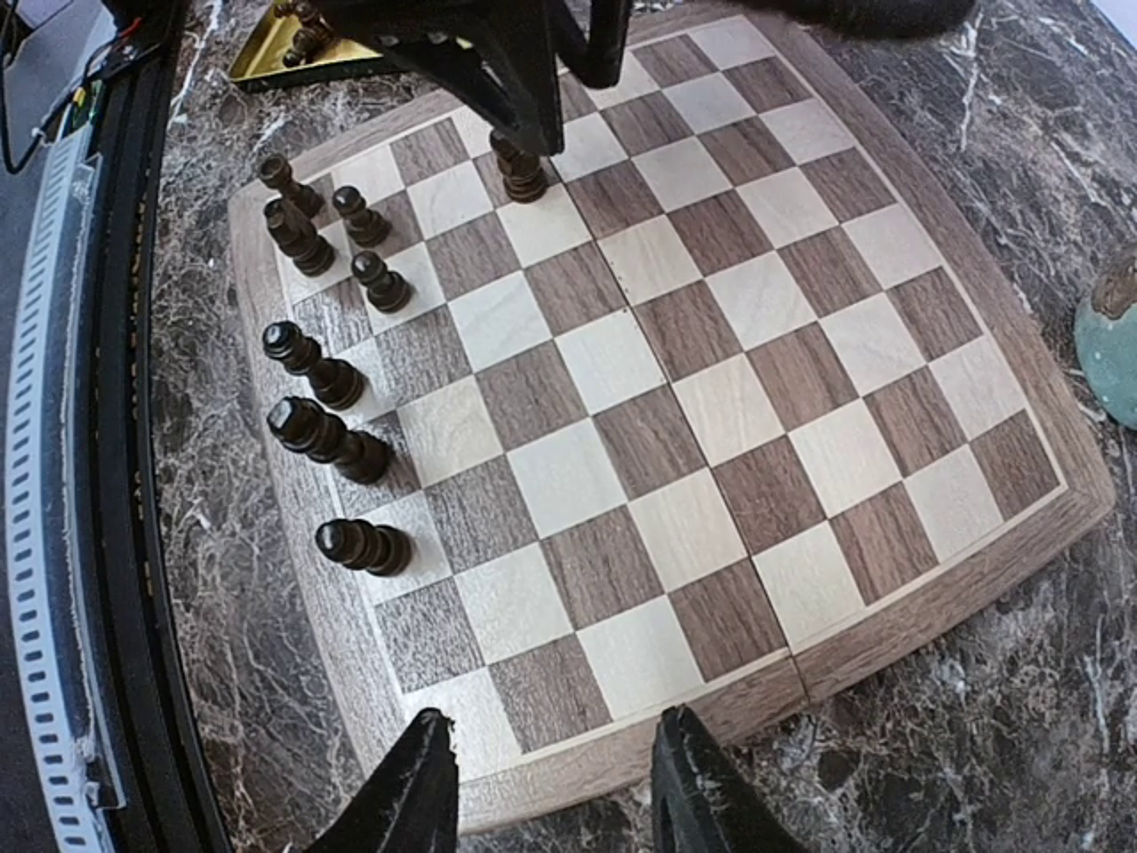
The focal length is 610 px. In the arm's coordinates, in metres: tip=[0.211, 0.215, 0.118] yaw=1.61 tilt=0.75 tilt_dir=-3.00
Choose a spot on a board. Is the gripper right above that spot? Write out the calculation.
Board: pixel (729, 418)
Where the gripper would land: (583, 682)
Error right in the picture ≈ 0.048 m
Error up in the picture ≈ 0.081 m
Picture right, in the arm's axes = (cos(yaw), sin(yaw)) = (cos(1.61), sin(1.61)) = (-0.039, 0.999)
Picture up, in the arm's axes = (-sin(yaw), cos(yaw)) = (-0.999, -0.039)
Move = error right × picture right + error up × picture up = 0.048 × (-0.039, 0.999) + 0.081 × (-0.999, -0.039) = (-0.083, 0.045) m
New position = tip + move = (0.211, 0.215) + (-0.083, 0.045) = (0.128, 0.260) m
Length of the move = √((-0.083)² + 0.045²) = 0.094 m
Lined up (within 0.02 m)? 0.094 ≥ 0.02, so no
